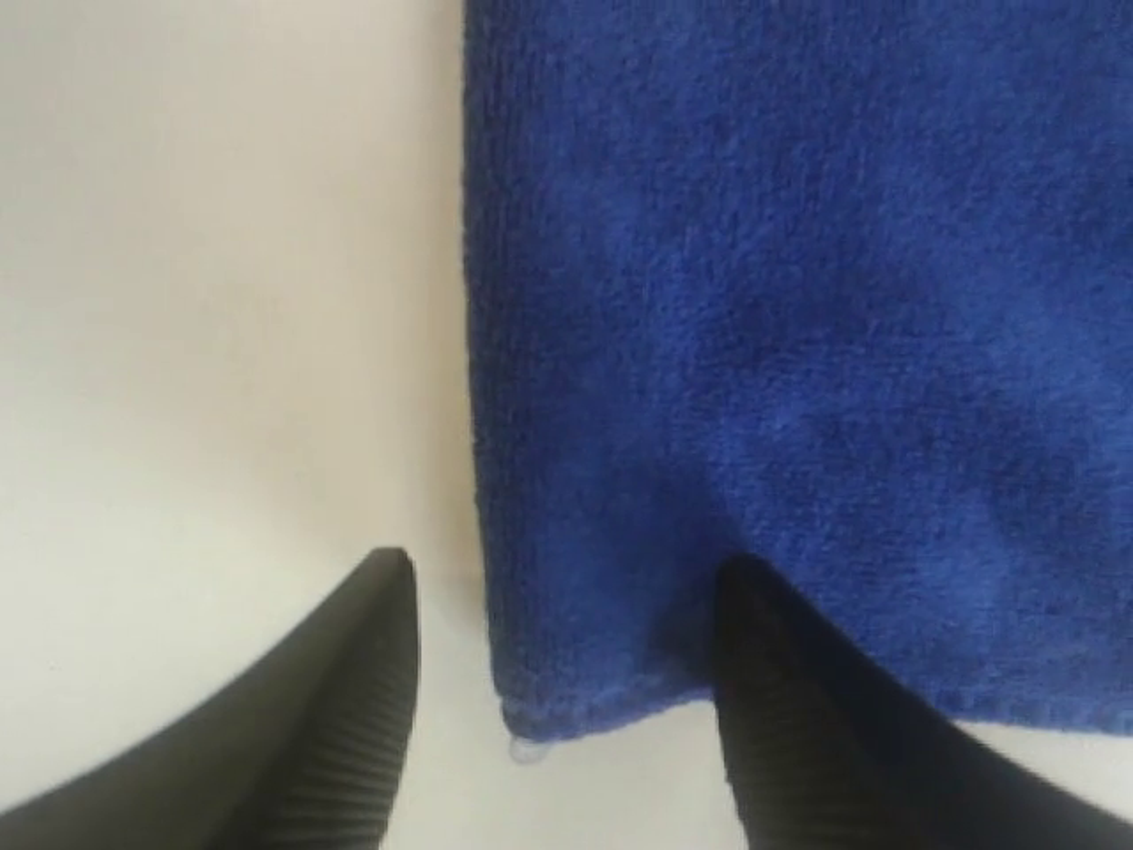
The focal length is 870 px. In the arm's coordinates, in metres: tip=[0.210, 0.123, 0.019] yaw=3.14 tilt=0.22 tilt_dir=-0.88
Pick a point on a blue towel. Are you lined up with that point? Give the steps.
Blue towel: at (801, 248)
Spot straight below the gripper: (559, 622)
Gap right in the picture ≈ 0.029 m
Gap up in the picture ≈ 0.051 m
Picture right, in the arm's axes = (cos(yaw), sin(yaw)) = (cos(3.14), sin(3.14)) = (-1.000, 0.002)
Picture up, in the arm's axes = (-sin(yaw), cos(yaw)) = (-0.002, -1.000)
Move = gap right × picture right + gap up × picture up = 0.029 × (-1.000, 0.002) + 0.051 × (-0.002, -1.000) = (-0.029, -0.051) m
New position = tip + move = (0.210, 0.123) + (-0.029, -0.051) = (0.181, 0.072) m
Length of the move = √((-0.029)² + (-0.051)²) = 0.059 m
Lined up (within 0.02 m)? 0.059 ≥ 0.02, so no
